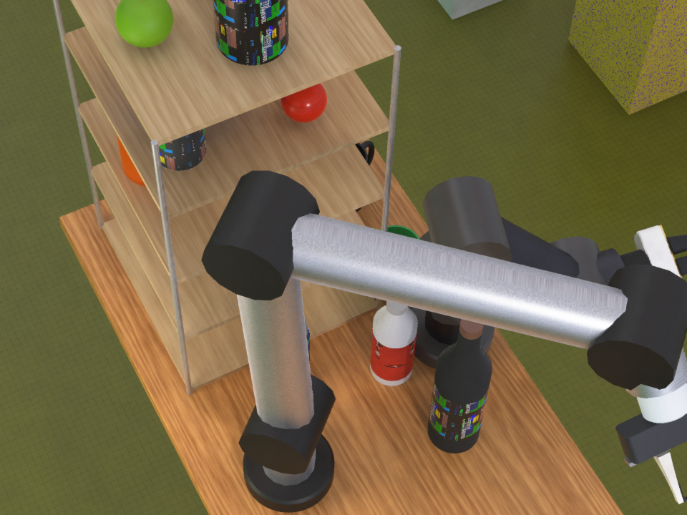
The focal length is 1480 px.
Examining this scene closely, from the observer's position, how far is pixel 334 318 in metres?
2.25

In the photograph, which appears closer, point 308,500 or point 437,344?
point 308,500

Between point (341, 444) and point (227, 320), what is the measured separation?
25.3 cm

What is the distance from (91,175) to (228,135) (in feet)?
1.37

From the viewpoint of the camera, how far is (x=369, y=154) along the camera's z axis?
7.803 ft

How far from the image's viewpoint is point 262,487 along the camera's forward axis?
206.9 centimetres

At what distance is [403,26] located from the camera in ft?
12.40

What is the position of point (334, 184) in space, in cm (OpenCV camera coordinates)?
(-1.2, -10.0, 203.1)

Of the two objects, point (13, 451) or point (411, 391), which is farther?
point (13, 451)

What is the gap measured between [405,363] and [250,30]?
644mm

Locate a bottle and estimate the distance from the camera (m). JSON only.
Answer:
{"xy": [393, 344], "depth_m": 2.102}

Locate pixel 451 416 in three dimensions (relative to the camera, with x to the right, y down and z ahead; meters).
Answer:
(0.149, 0.221, 2.053)

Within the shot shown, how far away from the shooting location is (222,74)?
69.04 inches

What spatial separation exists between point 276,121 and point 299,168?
0.505ft

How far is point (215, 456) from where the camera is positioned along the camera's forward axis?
213.3cm

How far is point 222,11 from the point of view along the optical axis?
1.70m

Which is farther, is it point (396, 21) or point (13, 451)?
point (396, 21)

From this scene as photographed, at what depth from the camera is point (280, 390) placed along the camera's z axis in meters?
1.85
